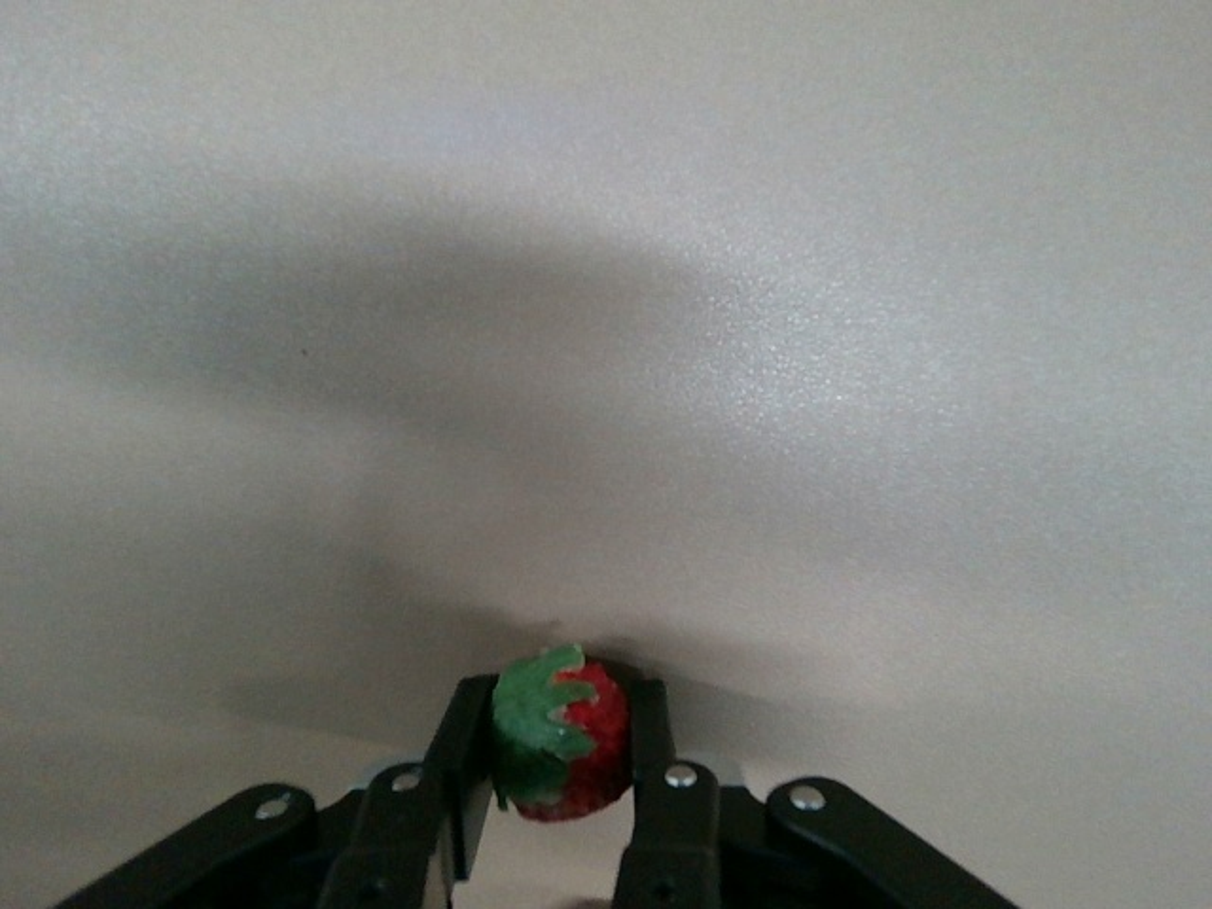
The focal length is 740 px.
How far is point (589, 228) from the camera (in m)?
0.14
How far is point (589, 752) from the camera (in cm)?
13.4
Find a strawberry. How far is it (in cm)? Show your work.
Position in the image: (561, 718)
Edge pixels: (561, 648), (561, 819)
Apparent span = 819 - 648 = 171 px
True span ≈ 3.1 cm
Depth = focal length * true span / apparent span = 740 * 3.1 / 171 = 13.4 cm
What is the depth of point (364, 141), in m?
0.14
